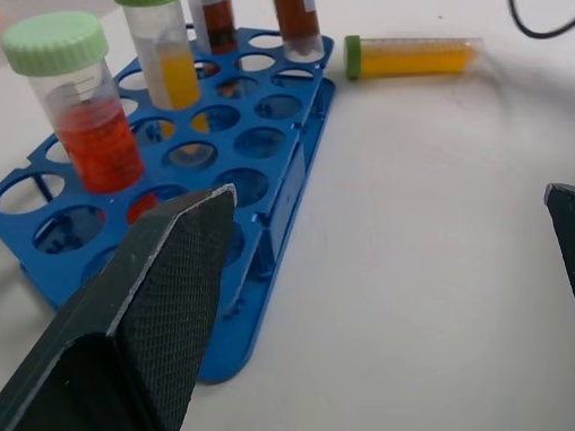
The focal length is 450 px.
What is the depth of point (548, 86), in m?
0.370
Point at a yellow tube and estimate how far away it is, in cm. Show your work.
Pixel: (412, 58)
Endpoints: (344, 58), (474, 58)
Size in the image = 474 - 344 = 130 px
Actual size ≈ 11.0 cm
Depth = focal length * actual size / size in the image = 450 * 11.0 / 130 = 38.1 cm
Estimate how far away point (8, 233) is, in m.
0.187
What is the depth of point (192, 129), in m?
0.245
